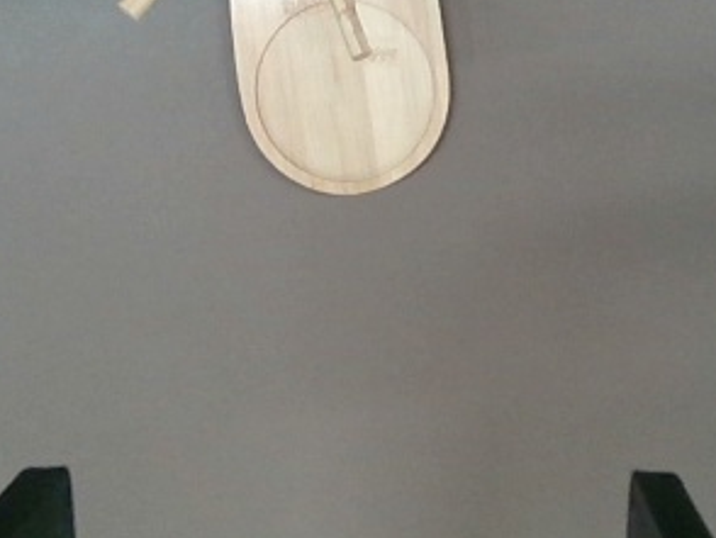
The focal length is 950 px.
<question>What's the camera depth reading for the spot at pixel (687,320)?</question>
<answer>655 mm</answer>
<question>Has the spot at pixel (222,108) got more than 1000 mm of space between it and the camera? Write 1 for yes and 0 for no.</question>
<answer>0</answer>
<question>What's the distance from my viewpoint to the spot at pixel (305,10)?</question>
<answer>598 mm</answer>
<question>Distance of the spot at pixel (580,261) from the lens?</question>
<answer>647 mm</answer>
